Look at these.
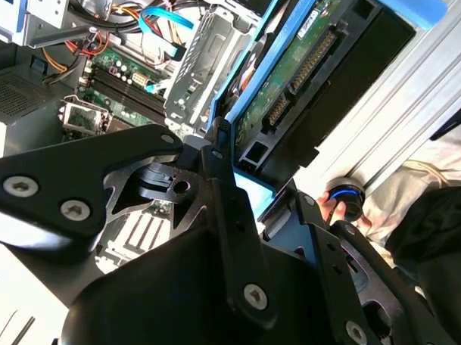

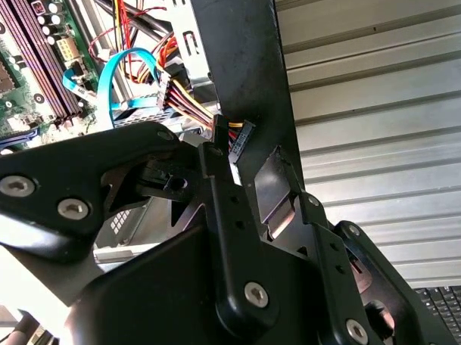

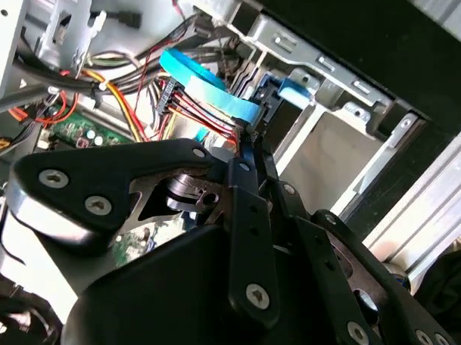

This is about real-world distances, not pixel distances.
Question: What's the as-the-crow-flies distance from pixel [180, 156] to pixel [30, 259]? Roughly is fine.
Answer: I'd say 5 centimeters.

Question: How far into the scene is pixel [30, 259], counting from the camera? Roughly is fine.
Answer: It's roughly 7 centimeters from the lens.

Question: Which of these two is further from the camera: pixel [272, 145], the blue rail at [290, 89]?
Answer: The more distant is pixel [272, 145].

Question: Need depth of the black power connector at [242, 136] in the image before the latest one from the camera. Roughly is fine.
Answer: About 16 centimeters from the camera.

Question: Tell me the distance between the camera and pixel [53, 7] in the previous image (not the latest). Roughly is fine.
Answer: Around 27 centimeters.

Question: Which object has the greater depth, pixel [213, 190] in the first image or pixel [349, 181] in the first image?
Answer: Probably pixel [349, 181] in the first image.

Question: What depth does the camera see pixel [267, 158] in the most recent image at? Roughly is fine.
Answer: About 15 centimeters from the camera.

